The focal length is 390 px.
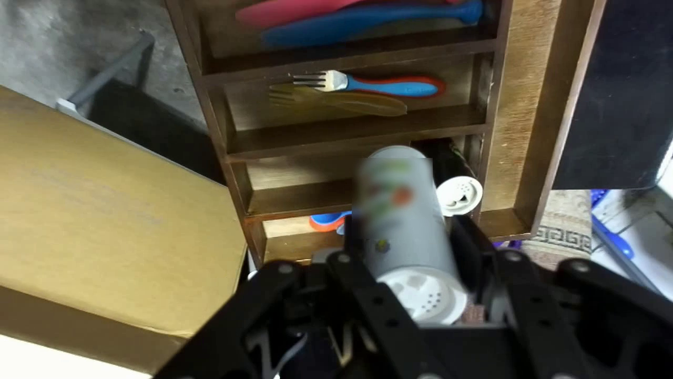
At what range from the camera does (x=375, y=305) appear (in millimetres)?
95

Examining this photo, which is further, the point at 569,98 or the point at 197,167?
the point at 197,167

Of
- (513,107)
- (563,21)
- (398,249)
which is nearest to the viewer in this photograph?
(398,249)

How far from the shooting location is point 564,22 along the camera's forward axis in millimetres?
314

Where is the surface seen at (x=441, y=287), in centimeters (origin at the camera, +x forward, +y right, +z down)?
(14.8, 3.9, 3.7)

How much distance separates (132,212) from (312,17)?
42.0 cm

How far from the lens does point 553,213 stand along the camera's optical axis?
3.375 feet

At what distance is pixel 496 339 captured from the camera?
92 mm

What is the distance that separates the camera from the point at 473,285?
142 millimetres

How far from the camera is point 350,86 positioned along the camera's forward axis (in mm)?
332

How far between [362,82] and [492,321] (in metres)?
0.251

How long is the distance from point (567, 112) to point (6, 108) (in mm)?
709

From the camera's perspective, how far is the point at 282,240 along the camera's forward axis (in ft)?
1.470

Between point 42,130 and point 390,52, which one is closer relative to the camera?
point 390,52

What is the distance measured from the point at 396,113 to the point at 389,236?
0.212m

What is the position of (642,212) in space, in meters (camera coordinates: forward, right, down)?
(1.170, 0.916, 0.062)

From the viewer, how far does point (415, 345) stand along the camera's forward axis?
79 mm

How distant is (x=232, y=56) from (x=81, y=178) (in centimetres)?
38.0

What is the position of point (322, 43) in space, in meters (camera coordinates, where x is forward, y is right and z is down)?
(0.301, -0.014, -0.116)

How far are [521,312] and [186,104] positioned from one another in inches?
43.17

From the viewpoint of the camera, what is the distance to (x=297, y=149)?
0.332 m

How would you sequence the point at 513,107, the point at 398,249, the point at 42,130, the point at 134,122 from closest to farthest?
the point at 398,249 → the point at 513,107 → the point at 42,130 → the point at 134,122

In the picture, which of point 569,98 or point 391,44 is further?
point 569,98
